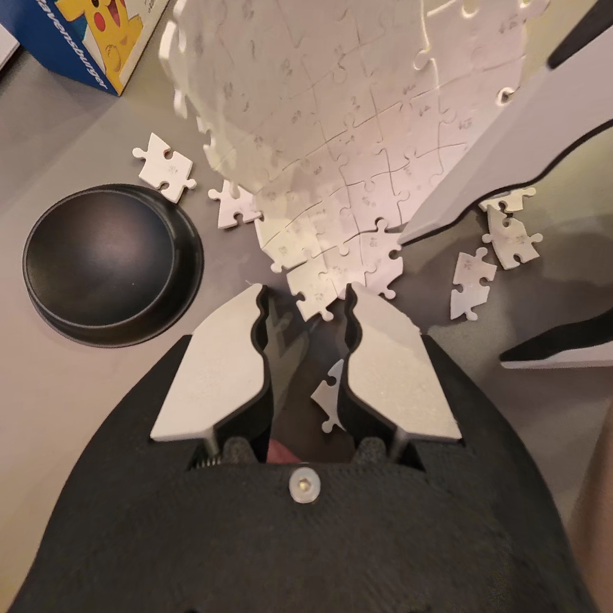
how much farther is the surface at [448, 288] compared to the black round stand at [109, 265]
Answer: 2.2 centimetres
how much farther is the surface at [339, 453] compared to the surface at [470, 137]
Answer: 2.3 centimetres
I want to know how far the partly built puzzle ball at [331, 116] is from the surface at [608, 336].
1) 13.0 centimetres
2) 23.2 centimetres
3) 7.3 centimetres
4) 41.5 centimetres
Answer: 1
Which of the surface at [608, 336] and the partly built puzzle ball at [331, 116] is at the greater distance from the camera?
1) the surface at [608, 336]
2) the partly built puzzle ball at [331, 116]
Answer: 2
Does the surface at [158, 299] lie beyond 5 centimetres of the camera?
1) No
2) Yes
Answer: 2
